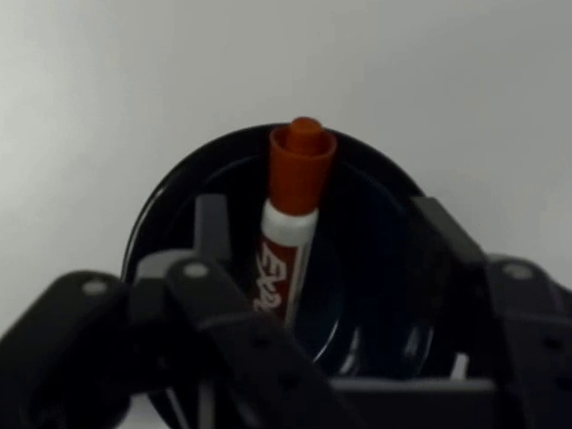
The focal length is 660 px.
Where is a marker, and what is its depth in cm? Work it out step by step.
Location: (301, 141)
Endpoints: (262, 213), (315, 226)
Apparent size = √((315 - 262)² + (226 - 213)²) = 55 px
Real size ≈ 1.6 cm
Depth = focal length × real size / apparent size = 660 × 1.6 / 55 = 19.2 cm
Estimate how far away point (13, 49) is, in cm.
29.5
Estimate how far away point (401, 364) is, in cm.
20.8
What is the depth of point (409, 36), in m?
0.315
